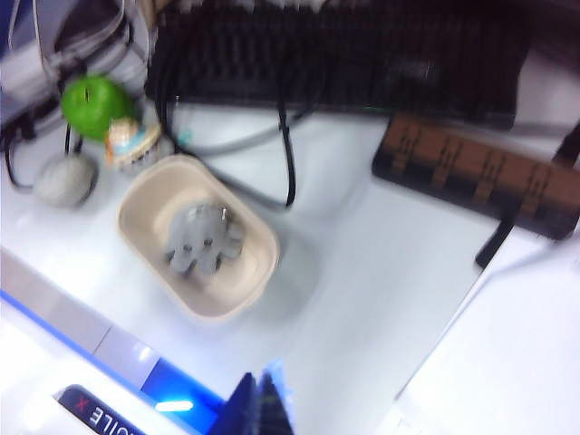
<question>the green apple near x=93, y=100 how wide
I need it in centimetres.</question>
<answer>7.2 cm.</answer>
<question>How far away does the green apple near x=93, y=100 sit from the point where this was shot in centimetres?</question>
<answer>47.0 cm.</answer>
